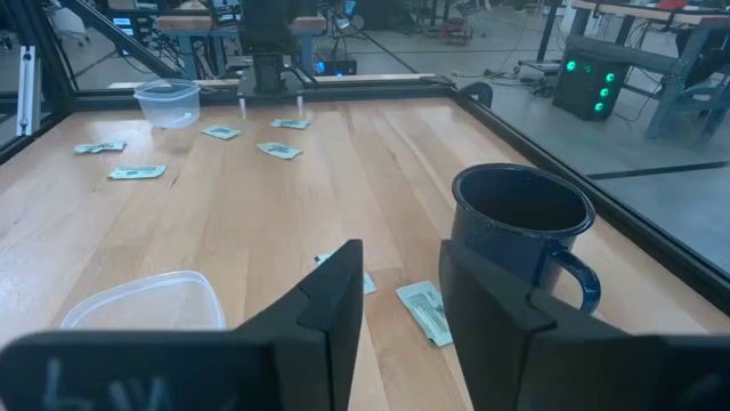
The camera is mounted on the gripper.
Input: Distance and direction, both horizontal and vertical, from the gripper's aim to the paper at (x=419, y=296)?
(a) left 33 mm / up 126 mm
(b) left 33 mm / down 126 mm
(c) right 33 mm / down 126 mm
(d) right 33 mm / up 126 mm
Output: (c)
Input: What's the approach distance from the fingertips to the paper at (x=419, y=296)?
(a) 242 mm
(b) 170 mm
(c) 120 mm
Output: (b)
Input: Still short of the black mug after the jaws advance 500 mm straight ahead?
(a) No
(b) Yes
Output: (a)
